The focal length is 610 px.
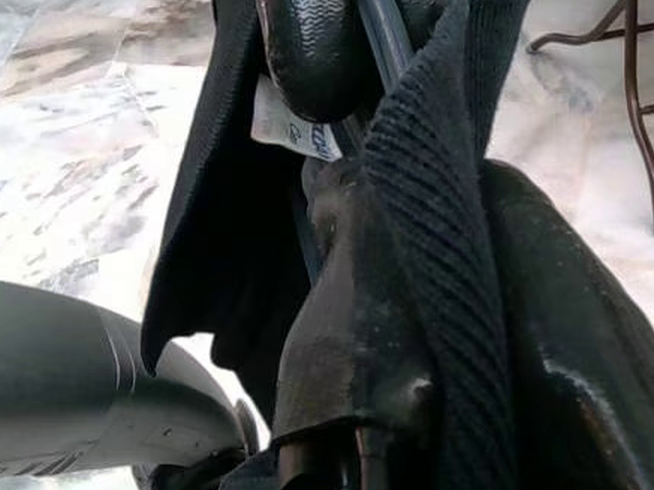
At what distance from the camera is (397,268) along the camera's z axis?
6.0cm

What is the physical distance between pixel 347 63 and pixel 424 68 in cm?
2.4

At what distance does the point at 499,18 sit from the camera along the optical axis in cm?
8.6

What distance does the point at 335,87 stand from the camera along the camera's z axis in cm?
8.8

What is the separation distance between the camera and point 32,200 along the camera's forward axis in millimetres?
1434

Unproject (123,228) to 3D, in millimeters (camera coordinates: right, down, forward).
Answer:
(-420, -36, 1310)

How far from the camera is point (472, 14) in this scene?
0.081 m

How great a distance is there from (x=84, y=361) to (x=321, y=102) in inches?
10.32

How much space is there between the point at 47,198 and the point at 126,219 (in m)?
0.236

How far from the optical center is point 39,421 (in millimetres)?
298

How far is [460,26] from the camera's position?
0.074m

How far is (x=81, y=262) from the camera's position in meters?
1.259

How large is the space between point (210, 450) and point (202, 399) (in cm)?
4.5

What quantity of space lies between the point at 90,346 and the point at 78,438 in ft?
0.156

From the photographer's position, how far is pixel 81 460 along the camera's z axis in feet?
1.126

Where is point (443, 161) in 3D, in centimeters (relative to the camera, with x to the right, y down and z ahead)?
(1.2, -0.9, 6.1)

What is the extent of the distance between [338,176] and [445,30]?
0.078 feet

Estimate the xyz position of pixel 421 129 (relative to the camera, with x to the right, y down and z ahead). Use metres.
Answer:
(0.010, -0.012, 0.062)
